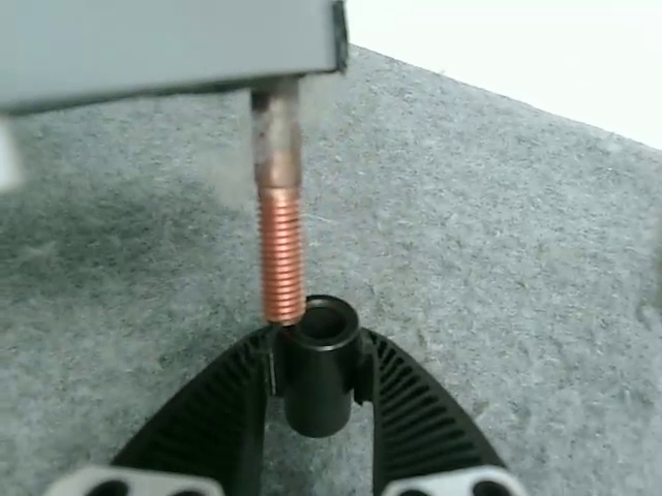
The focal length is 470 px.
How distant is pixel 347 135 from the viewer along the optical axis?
1.129 feet

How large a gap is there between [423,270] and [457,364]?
0.192 feet

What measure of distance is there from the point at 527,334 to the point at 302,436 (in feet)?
0.396

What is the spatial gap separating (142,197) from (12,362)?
0.368 feet

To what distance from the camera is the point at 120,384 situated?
191 mm

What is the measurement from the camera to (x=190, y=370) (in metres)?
0.198

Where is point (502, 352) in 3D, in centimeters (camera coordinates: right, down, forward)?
(7.5, 4.9, 22.1)

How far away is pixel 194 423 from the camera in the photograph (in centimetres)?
8.7

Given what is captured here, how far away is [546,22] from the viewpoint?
1.205 feet

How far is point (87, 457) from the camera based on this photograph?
0.170 metres

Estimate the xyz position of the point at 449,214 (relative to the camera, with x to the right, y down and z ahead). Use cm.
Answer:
(6.6, -2.1, 29.1)

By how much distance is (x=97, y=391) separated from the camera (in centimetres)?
18.8

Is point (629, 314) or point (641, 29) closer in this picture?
point (629, 314)

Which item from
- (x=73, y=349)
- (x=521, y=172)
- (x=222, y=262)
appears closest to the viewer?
(x=73, y=349)

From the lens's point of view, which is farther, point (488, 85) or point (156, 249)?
point (488, 85)

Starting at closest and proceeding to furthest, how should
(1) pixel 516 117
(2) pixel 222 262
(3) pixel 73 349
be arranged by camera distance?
1. (3) pixel 73 349
2. (2) pixel 222 262
3. (1) pixel 516 117

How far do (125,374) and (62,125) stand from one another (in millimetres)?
207

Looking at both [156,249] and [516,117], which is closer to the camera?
[156,249]

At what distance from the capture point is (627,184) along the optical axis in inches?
13.11

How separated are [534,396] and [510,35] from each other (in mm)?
306

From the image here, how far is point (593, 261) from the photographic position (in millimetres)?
273

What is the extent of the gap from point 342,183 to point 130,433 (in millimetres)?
186

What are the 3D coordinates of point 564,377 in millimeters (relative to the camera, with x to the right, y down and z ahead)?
(101, 59, 215)
